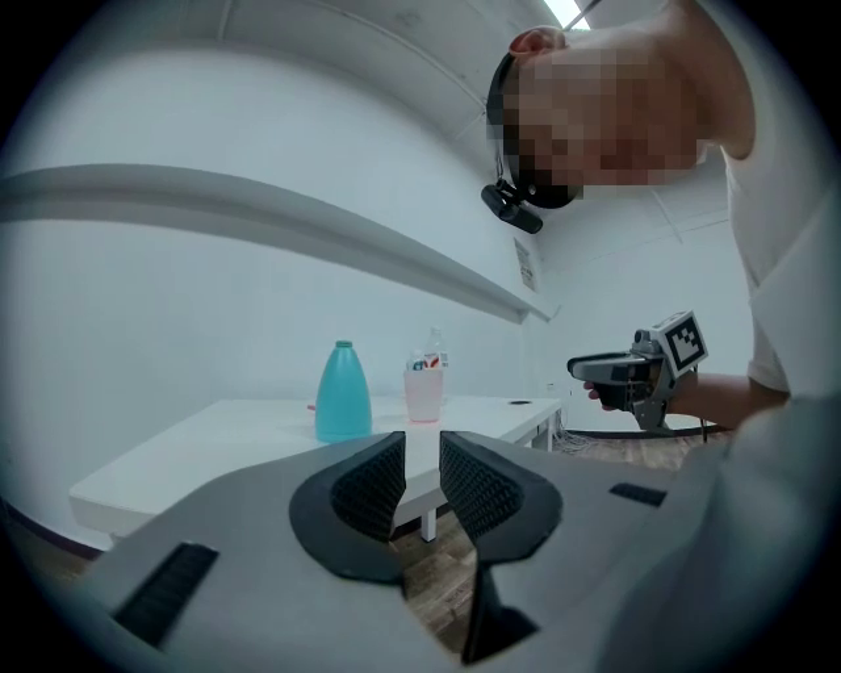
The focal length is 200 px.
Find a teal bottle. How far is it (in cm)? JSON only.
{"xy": [343, 391], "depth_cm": 24.8}
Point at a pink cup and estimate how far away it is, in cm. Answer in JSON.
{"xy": [423, 393], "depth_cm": 35.0}
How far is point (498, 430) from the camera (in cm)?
27.7
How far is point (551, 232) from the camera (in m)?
2.185
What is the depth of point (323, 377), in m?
0.257
